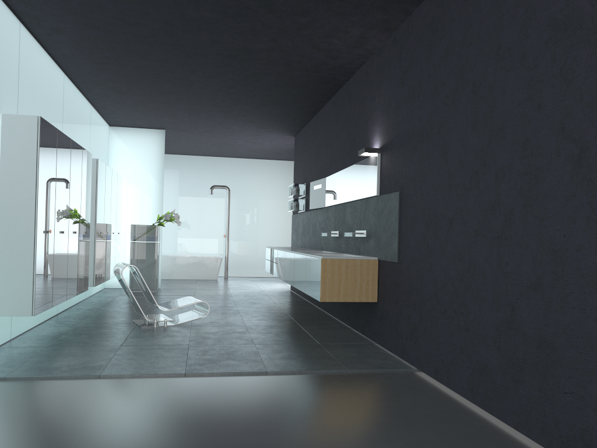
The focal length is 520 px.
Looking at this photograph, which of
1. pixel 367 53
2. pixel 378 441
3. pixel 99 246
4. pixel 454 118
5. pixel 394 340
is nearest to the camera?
pixel 378 441

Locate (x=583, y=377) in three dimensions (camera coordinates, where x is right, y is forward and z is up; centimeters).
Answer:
(165, 299, -82)

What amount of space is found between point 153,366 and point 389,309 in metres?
2.72

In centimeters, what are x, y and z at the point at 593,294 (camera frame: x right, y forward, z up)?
(167, 292, -34)

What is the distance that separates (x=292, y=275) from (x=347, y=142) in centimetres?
226

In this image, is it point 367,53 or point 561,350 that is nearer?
point 561,350

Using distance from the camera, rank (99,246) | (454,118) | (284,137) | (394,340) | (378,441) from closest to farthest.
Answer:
1. (378,441)
2. (454,118)
3. (394,340)
4. (99,246)
5. (284,137)

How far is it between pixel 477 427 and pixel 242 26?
195 inches

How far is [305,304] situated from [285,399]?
19.2 ft

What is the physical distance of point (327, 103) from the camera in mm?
9426

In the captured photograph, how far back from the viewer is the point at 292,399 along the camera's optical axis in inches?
167

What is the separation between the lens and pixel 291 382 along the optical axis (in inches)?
186

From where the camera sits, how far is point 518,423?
3.58m

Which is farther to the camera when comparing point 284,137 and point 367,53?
point 284,137

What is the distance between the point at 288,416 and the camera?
3.84 metres

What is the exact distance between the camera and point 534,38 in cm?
352

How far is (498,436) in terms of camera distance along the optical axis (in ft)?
11.7

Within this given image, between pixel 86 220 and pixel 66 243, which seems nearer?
pixel 66 243

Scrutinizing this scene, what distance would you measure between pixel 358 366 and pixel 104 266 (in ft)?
20.2

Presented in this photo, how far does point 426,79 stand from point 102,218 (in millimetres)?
6582

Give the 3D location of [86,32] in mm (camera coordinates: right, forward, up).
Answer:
(-2638, 6434, 2524)

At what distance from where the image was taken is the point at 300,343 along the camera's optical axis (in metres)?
6.37

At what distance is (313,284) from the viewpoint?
6.74m
